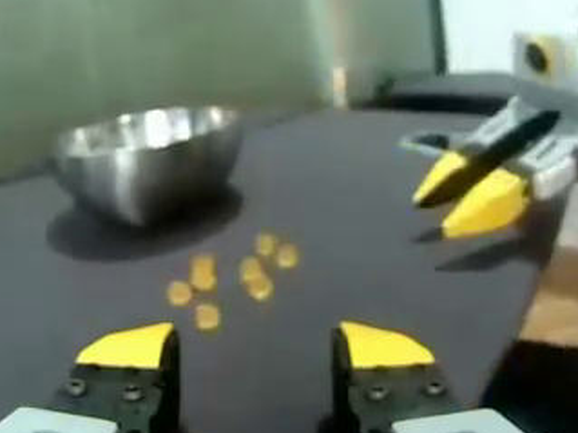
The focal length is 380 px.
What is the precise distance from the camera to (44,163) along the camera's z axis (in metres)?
0.62

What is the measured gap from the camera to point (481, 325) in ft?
0.61

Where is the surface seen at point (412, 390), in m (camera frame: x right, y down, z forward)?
(0.028, 0.041, 0.079)

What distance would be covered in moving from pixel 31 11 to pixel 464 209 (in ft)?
2.41

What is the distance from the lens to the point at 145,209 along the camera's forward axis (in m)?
0.30

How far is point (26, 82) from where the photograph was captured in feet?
1.79

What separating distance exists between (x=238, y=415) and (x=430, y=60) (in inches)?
61.90

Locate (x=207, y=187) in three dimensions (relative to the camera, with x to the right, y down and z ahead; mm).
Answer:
(-72, -25, 334)

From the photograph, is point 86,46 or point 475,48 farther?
point 475,48

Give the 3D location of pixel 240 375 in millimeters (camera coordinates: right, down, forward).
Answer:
(-22, 79, 177)

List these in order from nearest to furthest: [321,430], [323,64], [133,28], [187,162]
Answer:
[321,430], [187,162], [133,28], [323,64]

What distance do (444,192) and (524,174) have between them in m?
0.07

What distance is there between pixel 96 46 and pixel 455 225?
2.284 feet

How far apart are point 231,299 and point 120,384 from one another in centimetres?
15.8

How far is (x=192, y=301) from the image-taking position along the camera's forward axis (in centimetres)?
23.8

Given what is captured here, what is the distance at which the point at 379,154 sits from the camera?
50.0 centimetres

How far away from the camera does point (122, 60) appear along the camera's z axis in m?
0.66

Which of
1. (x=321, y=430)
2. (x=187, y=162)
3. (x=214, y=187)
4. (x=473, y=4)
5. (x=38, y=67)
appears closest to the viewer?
(x=321, y=430)

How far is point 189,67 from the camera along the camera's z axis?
0.77 m

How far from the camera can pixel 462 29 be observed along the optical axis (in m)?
1.38

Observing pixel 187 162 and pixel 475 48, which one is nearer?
pixel 187 162

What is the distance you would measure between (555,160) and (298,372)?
19.6 centimetres
